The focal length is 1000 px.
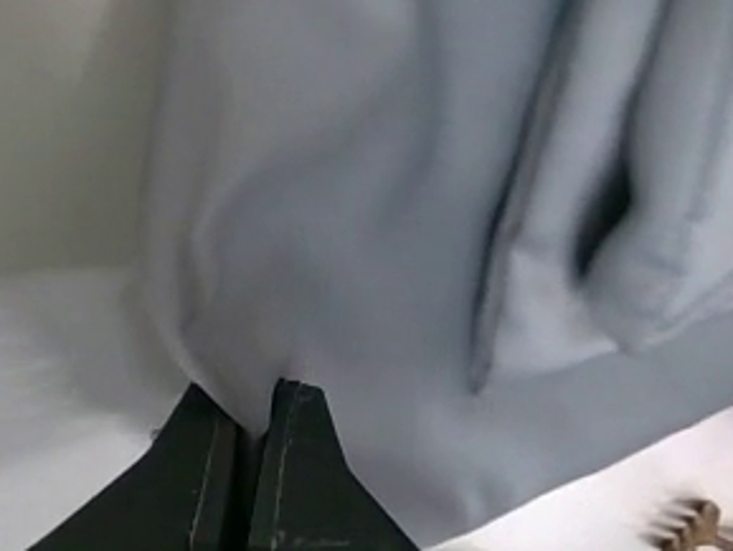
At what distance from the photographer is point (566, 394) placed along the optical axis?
0.798 feet

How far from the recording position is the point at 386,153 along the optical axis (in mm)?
168

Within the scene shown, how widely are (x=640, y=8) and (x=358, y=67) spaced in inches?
2.27

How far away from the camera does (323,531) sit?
0.088m

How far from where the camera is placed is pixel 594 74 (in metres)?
0.182

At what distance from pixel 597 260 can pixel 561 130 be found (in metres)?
0.034

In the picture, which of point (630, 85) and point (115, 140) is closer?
point (115, 140)

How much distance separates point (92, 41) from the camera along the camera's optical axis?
0.125 m

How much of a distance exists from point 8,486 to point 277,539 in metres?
0.097

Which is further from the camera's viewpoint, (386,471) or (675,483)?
(675,483)

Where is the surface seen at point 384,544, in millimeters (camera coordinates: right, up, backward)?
(1, -23, -86)

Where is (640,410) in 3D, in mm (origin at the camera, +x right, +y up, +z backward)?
(71, -35, -266)

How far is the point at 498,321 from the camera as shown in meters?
0.206

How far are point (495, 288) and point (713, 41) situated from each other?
60mm

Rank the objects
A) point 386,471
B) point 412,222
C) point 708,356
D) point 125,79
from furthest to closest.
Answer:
point 708,356, point 386,471, point 412,222, point 125,79

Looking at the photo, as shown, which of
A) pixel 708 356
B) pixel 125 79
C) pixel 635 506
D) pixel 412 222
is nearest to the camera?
pixel 125 79

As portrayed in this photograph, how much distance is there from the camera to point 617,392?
0.256 m

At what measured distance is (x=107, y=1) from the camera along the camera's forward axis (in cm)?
12.2

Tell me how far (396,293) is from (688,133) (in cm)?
6.2

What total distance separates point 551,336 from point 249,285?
8.0 cm

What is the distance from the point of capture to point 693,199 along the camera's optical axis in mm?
200

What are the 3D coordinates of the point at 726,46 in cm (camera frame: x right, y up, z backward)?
(6.5, 4.1, -18.5)
